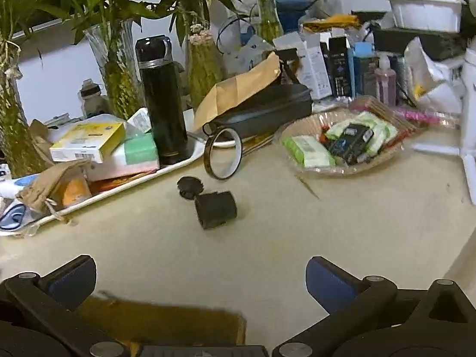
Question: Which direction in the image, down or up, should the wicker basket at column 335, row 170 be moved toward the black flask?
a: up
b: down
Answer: a

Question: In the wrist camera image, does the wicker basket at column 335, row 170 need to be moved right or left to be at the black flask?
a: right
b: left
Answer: b

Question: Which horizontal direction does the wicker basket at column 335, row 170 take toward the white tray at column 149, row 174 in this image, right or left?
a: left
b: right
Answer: a

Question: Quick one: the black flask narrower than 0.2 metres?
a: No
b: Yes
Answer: b

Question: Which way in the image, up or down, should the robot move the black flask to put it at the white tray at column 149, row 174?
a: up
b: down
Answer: b

